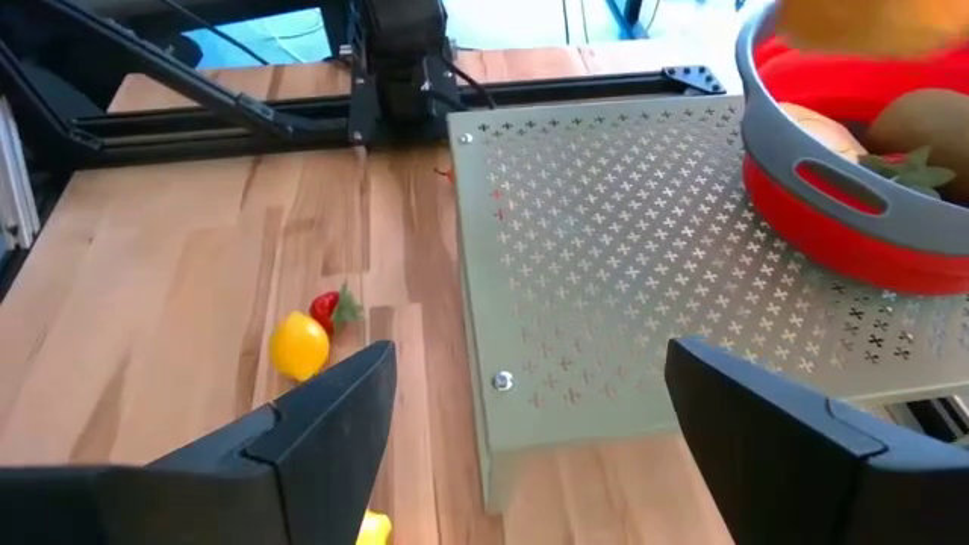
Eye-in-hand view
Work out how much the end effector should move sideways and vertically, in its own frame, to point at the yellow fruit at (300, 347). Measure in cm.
15 centimetres to the left, 12 centimetres down
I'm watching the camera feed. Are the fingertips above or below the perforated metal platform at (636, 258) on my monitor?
below
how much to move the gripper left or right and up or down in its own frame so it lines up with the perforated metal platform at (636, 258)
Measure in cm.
7 centimetres to the right, 3 centimetres down
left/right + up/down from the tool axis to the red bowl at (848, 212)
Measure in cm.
12 centimetres to the right / 1 centimetre up
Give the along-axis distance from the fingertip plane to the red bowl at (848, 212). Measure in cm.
8 centimetres
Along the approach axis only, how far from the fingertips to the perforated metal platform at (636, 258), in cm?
15 centimetres
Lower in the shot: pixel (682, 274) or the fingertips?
the fingertips
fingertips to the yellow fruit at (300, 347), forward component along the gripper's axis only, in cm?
22 centimetres
